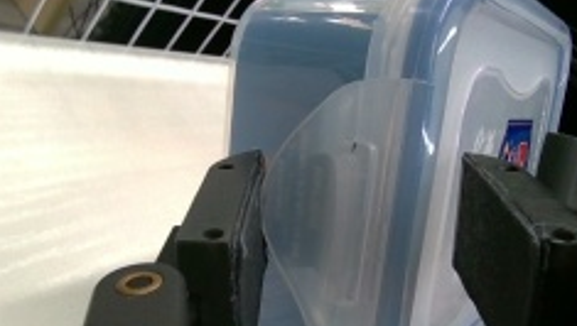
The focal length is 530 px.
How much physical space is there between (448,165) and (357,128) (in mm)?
25

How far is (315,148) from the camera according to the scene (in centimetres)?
10.4

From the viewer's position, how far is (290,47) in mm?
116

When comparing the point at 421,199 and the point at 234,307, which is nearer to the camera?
the point at 234,307

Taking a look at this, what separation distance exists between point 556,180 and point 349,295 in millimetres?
108

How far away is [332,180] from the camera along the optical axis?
0.335 ft

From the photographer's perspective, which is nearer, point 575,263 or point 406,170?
point 575,263

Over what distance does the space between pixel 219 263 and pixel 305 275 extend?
0.037 meters

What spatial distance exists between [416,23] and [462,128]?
30 millimetres

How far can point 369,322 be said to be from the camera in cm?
10.1

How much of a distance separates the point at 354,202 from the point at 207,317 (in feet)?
0.119

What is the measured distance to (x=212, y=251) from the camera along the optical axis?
0.075m

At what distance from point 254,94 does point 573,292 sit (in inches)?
3.20

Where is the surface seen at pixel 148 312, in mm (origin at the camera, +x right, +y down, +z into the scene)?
(-17, 18, 63)

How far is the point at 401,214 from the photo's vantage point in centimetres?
9.6

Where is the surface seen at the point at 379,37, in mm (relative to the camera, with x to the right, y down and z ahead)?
(17, -23, 97)

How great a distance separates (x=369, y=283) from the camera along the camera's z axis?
3.93 inches

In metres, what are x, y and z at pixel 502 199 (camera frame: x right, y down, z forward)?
(0.034, 0.006, 0.082)

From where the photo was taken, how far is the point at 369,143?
97 millimetres

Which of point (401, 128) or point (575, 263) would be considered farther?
point (401, 128)

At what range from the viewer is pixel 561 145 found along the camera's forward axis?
174 mm
